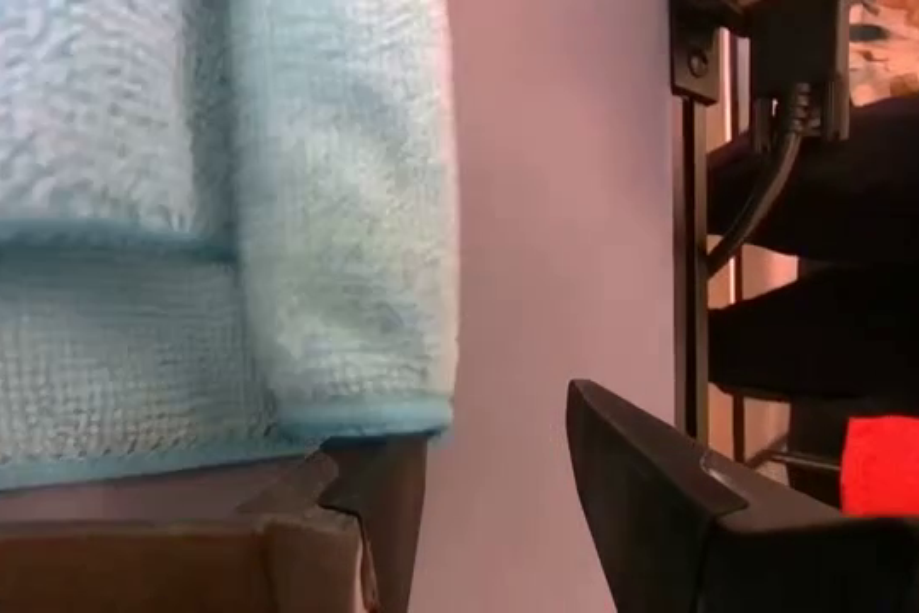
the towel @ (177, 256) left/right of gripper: left
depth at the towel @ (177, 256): 8.7 cm
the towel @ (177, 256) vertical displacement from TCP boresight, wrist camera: 3.4 cm up
